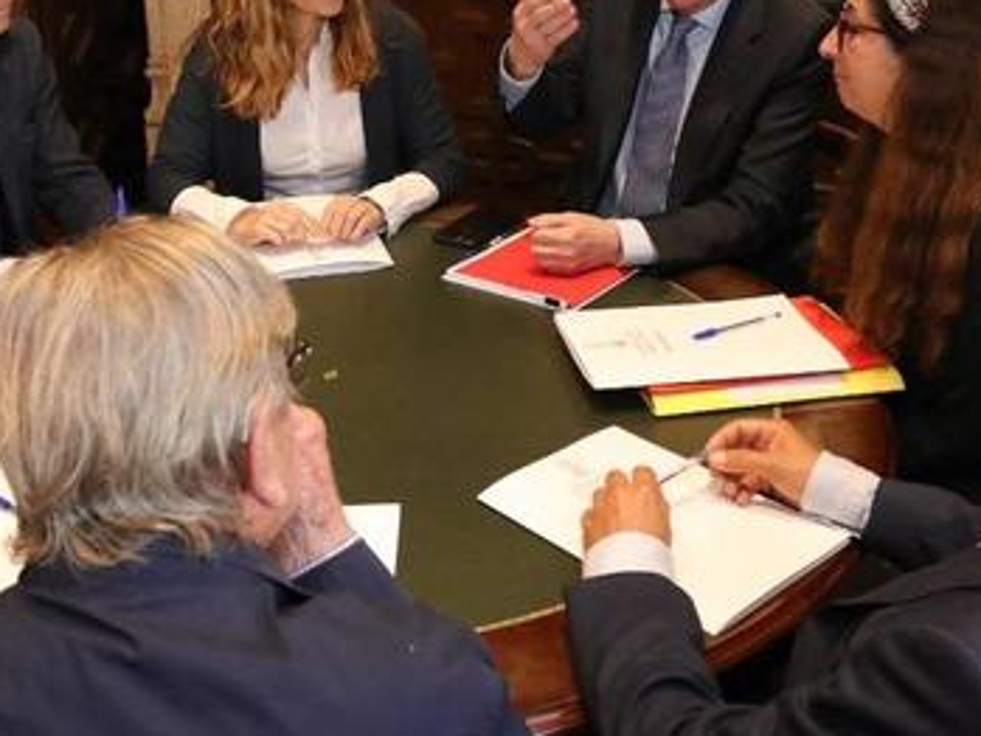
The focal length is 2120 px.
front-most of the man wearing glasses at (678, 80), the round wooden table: the round wooden table
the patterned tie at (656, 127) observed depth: 298 centimeters
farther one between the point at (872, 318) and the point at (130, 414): the point at (872, 318)
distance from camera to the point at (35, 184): 305 centimeters
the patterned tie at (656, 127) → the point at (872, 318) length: 79 centimeters
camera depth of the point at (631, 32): 296 centimeters
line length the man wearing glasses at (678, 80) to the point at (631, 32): 10 centimeters
